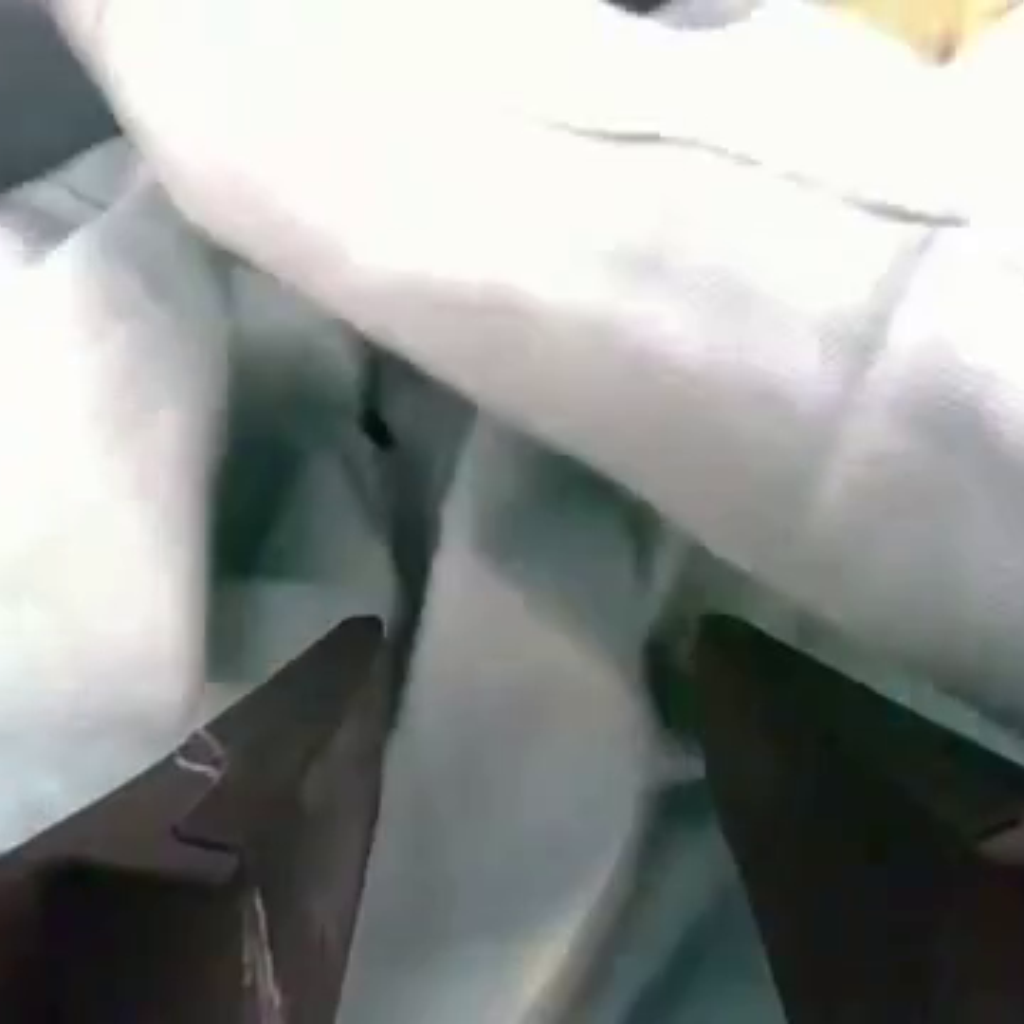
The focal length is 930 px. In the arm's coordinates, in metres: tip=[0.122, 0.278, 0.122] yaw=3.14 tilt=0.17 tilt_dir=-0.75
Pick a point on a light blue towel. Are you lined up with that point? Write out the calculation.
Light blue towel: pixel (763, 371)
Going straight down, the gripper lands at: (569, 656)
Error right in the image: about 0.016 m
Error up in the image: about 0.038 m
Image right, in the arm's axes = (cos(yaw), sin(yaw)) = (cos(3.14), sin(3.14)) = (-1.000, 0.002)
Image up, in the arm's axes = (-sin(yaw), cos(yaw)) = (-0.002, -1.000)
Move = error right * image right + error up * image up = 0.016 * (-1.000, 0.002) + 0.038 * (-0.002, -1.000) = (-0.016, -0.038) m
Goal = tip + move = (0.122, 0.278) + (-0.016, -0.038) = (0.106, 0.240) m
Distance to move = sqrt((-0.016)^2 + (-0.038)^2) = 0.041 m
Lined up (within 0.02 m)? 0.041 >= 0.02, so no
